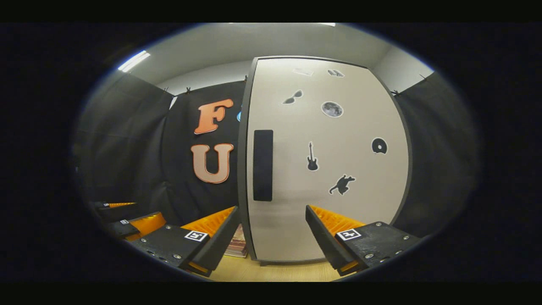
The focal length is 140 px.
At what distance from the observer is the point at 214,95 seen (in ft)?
2.78

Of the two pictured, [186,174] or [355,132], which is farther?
[186,174]

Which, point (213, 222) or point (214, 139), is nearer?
point (213, 222)

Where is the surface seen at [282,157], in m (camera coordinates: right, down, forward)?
(0.020, 0.003, 0.242)

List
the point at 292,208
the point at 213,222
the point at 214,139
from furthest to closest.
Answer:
the point at 214,139 > the point at 292,208 > the point at 213,222

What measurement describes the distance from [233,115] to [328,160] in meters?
0.78

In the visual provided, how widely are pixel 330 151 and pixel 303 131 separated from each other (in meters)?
0.07

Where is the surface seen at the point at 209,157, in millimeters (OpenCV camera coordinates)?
(-413, 15, 829)

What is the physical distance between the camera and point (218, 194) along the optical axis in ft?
2.77

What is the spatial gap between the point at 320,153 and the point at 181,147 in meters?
0.99

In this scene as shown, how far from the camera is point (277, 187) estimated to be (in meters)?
0.24

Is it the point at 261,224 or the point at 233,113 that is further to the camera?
the point at 233,113

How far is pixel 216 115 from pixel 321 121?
790 mm

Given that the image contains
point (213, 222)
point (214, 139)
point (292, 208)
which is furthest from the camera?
point (214, 139)

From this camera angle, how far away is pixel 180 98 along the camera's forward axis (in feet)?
2.71

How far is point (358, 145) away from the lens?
0.23m

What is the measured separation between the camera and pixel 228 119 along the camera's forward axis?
84.1 cm

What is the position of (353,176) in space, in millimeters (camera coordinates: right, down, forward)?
(161, 45, 226)

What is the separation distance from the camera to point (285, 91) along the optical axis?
264 mm

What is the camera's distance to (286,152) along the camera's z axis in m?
0.24

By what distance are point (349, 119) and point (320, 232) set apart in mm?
252

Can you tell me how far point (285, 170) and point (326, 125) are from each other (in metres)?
0.13

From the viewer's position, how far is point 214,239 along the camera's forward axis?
72 mm
